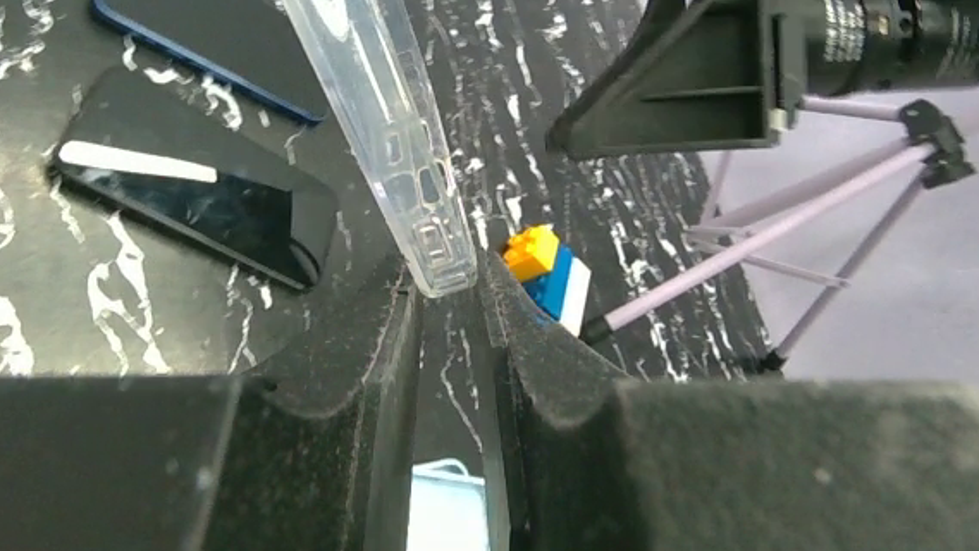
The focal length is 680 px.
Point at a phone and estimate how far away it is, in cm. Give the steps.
Position in the image: (136, 148)
Edge pixels: (74, 116), (330, 238)
Size in pixels = √((330 - 74)² + (238 - 116)²) = 284 px
Actual size ≈ 14.9 cm
Depth = focal length × actual size / size in pixels = 680 × 14.9 / 284 = 35.7 cm
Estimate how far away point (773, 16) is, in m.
0.270
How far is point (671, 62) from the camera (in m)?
0.279
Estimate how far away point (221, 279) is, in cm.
34.1
